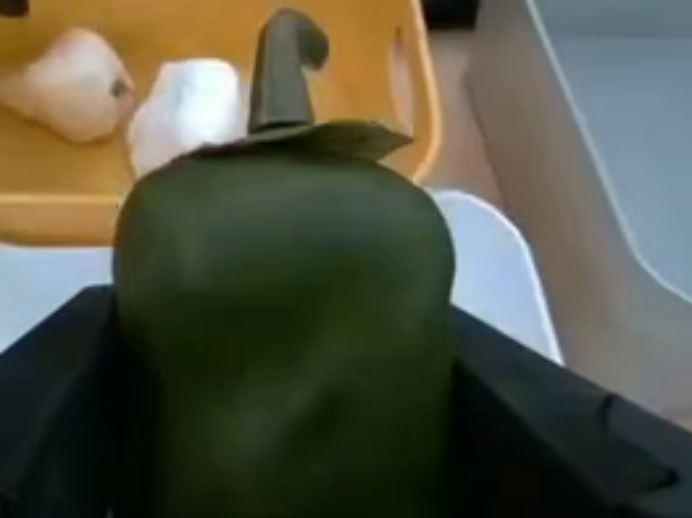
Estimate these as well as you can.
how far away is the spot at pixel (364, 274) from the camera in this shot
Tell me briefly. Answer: The camera sees the spot at pixel (364, 274) at a depth of 0.085 metres.
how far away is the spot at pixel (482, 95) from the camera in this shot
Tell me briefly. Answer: The camera sees the spot at pixel (482, 95) at a depth of 0.381 metres.
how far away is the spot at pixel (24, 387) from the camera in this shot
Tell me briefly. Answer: The camera sees the spot at pixel (24, 387) at a depth of 0.073 metres.
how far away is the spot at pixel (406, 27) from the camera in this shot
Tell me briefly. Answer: The camera sees the spot at pixel (406, 27) at a depth of 0.308 metres.
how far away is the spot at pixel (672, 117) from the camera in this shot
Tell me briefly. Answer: The camera sees the spot at pixel (672, 117) at a depth of 0.403 metres.
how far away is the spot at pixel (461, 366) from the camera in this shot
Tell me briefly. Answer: The camera sees the spot at pixel (461, 366) at a depth of 0.088 metres.
